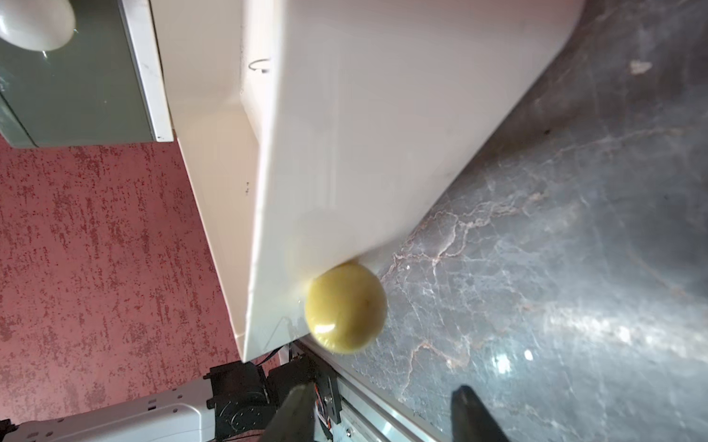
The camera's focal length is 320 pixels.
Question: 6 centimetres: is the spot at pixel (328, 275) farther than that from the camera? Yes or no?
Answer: Yes.

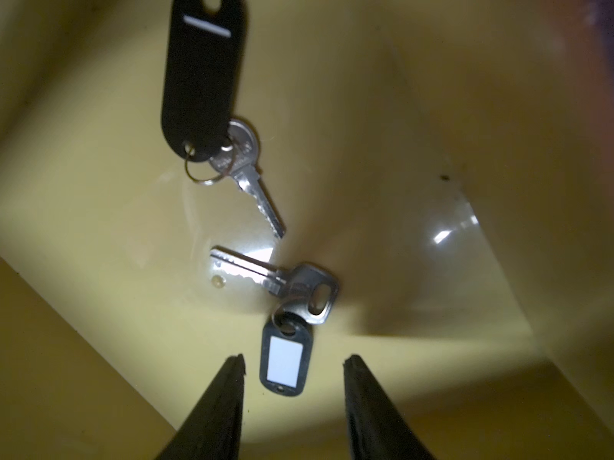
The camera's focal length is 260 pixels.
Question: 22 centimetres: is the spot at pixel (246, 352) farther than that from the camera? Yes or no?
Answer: No.

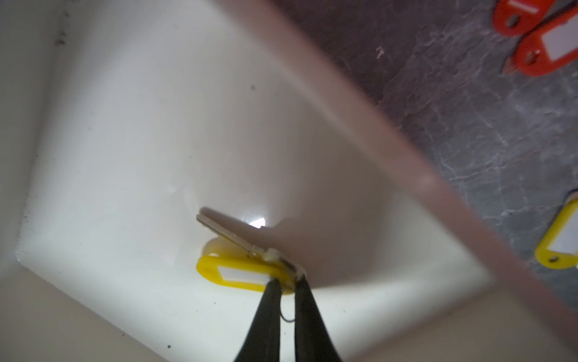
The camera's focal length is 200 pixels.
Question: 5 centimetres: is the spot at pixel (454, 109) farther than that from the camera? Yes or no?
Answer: Yes.

